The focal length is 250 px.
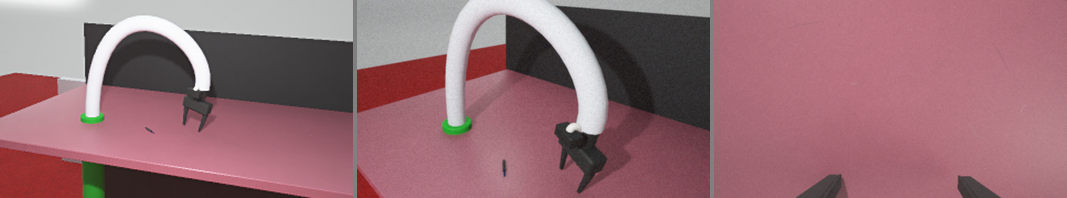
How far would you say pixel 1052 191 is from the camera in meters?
0.159

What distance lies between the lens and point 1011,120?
0.156 m

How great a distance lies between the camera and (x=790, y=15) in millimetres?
139

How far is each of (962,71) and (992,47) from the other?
0.024 metres

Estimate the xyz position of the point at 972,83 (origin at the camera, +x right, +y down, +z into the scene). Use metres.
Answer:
(0.050, -0.009, 0.152)

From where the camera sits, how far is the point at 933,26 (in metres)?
0.150

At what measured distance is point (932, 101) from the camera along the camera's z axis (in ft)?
0.490

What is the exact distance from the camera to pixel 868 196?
5.67 inches

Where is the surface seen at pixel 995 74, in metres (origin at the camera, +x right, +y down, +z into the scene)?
(0.064, -0.015, 0.154)

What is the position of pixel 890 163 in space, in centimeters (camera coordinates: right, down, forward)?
(0.0, 3.7, 14.6)

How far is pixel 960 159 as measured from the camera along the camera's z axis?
151 mm

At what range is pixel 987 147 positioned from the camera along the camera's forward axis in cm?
15.3

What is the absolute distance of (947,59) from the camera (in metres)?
0.151

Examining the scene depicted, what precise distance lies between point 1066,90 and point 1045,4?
5.7 cm

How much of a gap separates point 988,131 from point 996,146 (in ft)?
0.033

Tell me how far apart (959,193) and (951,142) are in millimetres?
30
